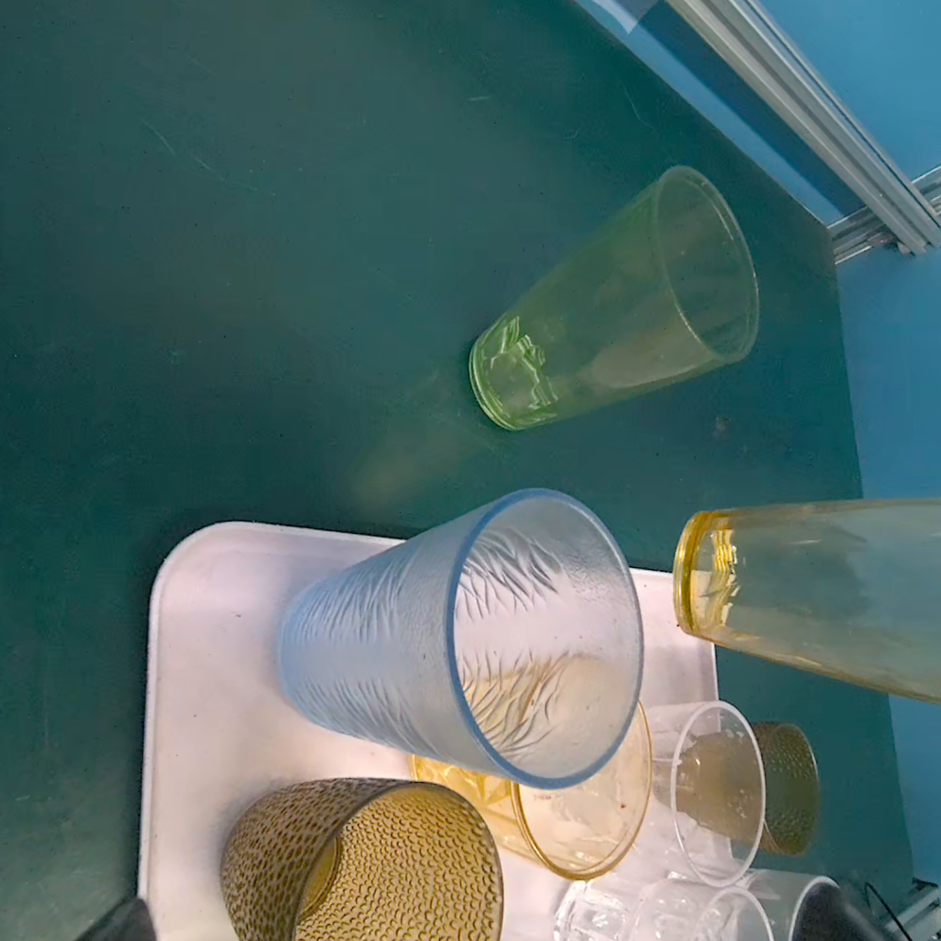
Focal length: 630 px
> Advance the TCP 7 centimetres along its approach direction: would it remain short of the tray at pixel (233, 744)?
yes
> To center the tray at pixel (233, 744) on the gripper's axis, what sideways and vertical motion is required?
left by 9.7 centimetres / down by 9.3 centimetres
